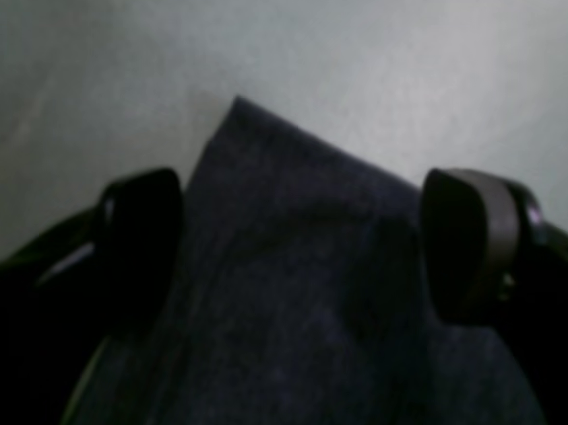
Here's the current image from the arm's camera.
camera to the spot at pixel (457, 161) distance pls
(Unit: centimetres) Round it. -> 14 cm.
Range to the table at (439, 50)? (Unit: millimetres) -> 157 mm.
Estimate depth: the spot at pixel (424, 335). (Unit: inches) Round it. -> 5 in.
